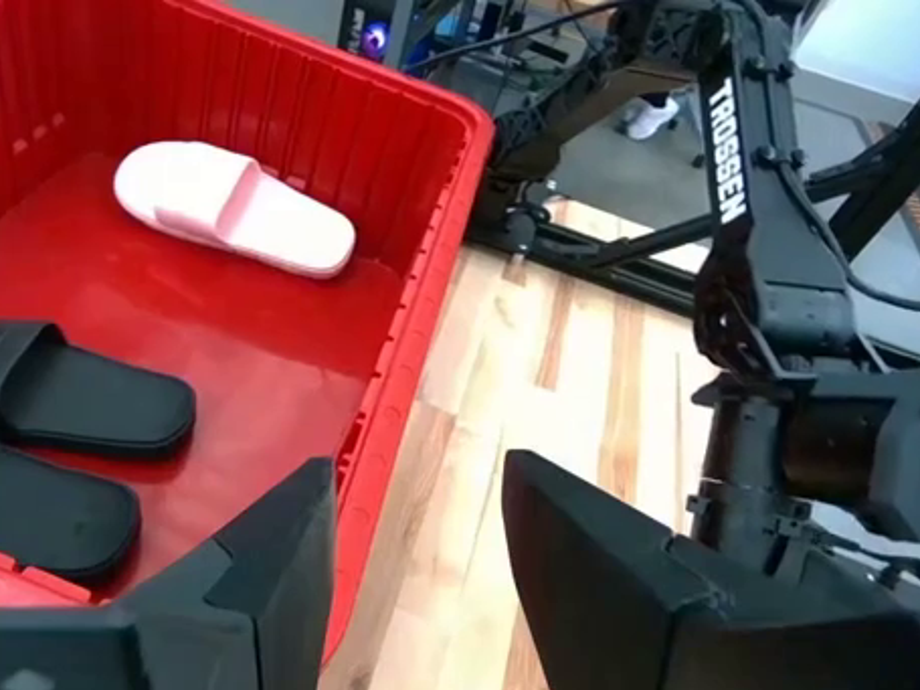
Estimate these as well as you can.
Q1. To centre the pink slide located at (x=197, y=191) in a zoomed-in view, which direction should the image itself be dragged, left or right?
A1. right

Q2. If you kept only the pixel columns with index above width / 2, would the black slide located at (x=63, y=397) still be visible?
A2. no

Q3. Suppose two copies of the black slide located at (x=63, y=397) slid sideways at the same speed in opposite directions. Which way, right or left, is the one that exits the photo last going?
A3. right

